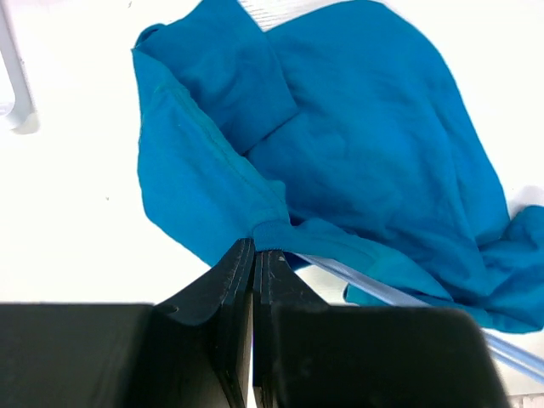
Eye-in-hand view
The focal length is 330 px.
measured depth of point (x=303, y=30) (mm) = 261
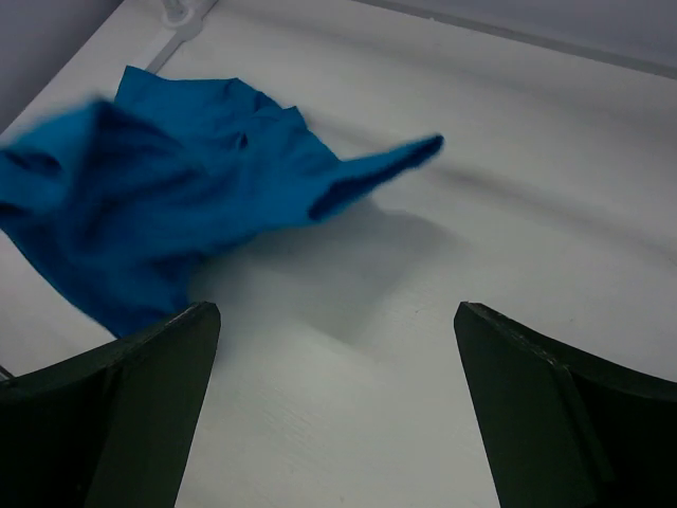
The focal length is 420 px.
measured depth of point (x=240, y=167) (mm) = 520
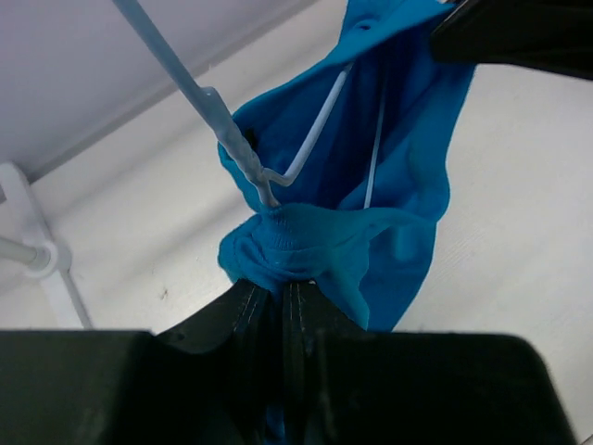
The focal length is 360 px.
measured depth of point (x=272, y=47) (mm) = 599
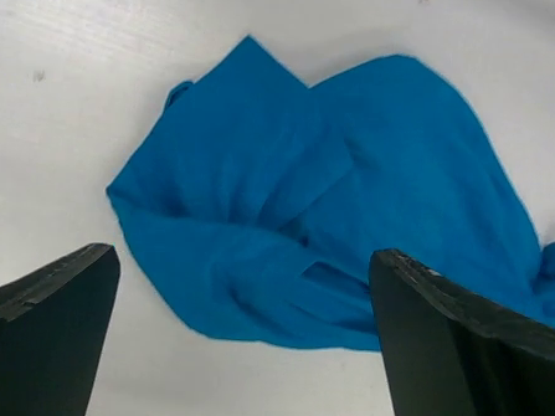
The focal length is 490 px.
measured depth of point (x=214, y=78) (mm) = 334
